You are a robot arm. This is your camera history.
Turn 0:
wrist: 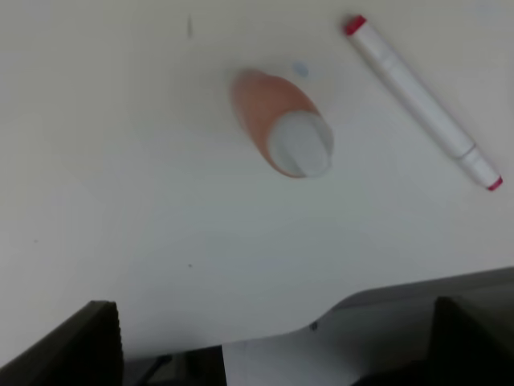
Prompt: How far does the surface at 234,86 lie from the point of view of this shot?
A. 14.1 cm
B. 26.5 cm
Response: B

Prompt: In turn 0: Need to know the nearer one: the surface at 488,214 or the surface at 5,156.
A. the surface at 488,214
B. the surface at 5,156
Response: B

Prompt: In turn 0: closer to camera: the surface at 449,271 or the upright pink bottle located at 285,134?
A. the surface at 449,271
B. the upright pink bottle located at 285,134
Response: B

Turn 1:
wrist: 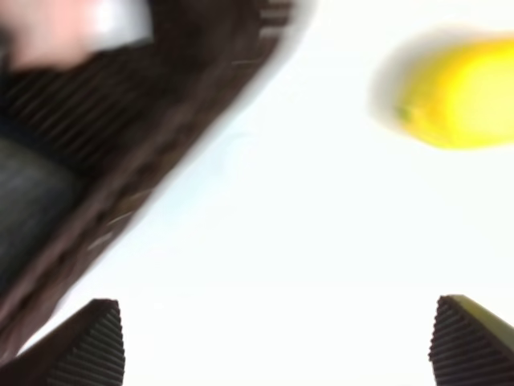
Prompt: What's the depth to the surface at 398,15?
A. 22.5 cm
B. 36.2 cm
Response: A

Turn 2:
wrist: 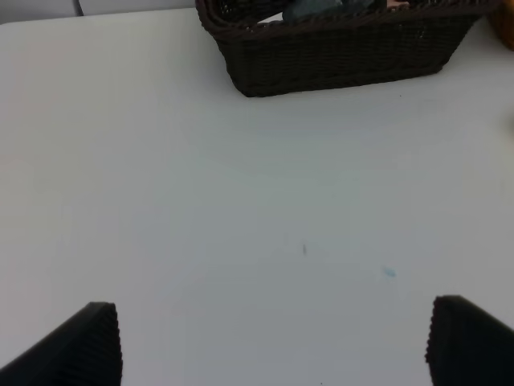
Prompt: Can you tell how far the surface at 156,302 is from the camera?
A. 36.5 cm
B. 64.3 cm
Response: A

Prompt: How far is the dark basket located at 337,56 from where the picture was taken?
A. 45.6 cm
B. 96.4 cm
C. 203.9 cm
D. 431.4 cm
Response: A

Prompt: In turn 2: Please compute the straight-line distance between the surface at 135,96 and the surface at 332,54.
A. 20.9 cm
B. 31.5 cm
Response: A

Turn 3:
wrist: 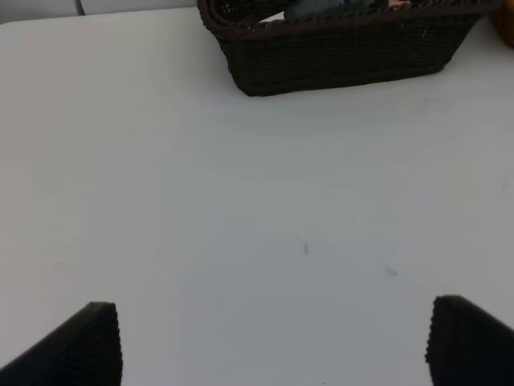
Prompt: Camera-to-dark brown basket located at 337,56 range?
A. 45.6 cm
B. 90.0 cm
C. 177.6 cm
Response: A

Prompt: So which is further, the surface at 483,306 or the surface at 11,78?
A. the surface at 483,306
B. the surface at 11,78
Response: B

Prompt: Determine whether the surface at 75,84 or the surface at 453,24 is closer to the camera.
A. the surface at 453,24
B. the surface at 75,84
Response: A

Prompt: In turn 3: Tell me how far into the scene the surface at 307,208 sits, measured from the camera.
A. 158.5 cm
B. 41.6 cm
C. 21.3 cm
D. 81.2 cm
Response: B

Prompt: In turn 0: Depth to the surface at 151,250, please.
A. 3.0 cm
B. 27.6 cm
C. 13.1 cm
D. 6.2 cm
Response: B

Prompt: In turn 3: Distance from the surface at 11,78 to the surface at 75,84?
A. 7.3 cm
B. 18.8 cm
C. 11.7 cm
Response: A

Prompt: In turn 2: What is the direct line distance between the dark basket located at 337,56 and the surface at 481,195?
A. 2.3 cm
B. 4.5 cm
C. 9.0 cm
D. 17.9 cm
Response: D

